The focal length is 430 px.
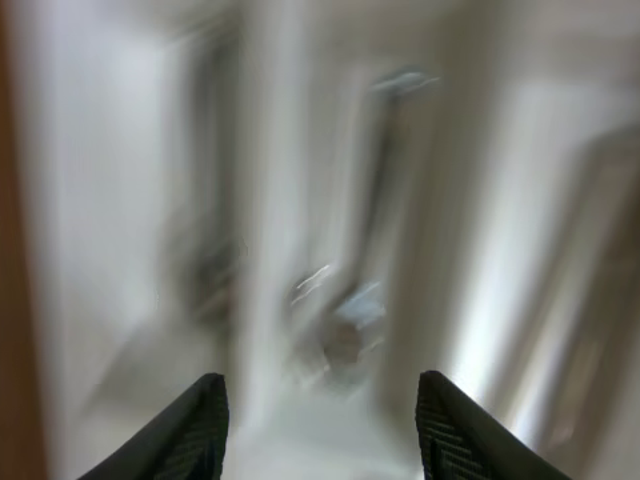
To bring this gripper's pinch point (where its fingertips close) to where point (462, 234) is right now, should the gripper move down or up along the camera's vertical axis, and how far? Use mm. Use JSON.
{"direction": "up", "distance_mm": 37}

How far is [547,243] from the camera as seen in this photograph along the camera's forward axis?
224 millimetres

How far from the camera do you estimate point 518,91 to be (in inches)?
8.28

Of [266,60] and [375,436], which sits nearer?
[266,60]

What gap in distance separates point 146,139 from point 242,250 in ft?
0.278

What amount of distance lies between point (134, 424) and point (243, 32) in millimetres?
244

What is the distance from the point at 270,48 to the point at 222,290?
0.139 meters

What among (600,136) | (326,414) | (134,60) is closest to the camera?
(600,136)

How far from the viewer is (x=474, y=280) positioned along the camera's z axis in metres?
0.235

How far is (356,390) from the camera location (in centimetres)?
26.0

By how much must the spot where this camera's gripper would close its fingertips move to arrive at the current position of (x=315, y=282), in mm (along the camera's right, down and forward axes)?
(-3, -10, 156)

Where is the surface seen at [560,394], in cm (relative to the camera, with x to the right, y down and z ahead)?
(13.5, 8.7, 23.9)

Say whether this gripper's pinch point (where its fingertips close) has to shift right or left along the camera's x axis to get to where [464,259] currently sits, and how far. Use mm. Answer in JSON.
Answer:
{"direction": "right", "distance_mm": 78}

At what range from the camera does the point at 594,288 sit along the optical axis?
8.80 inches

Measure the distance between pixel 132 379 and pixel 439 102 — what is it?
250mm

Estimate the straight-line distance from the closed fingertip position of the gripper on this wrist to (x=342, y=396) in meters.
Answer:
0.178

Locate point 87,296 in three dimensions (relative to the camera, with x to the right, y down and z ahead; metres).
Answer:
(-0.131, 0.032, 0.245)

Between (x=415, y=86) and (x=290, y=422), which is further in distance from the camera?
(x=290, y=422)

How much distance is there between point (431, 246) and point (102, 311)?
0.196 meters

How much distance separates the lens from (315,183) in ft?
0.784

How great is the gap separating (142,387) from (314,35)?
0.239 m

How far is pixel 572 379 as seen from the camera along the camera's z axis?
0.776 ft

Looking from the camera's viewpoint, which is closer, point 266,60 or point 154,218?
point 266,60

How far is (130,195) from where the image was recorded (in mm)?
260

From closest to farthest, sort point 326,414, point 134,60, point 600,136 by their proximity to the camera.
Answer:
point 600,136, point 134,60, point 326,414

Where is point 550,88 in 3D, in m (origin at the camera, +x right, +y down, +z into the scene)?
(0.112, -0.074, 0.207)

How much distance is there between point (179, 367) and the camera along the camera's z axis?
0.283 m
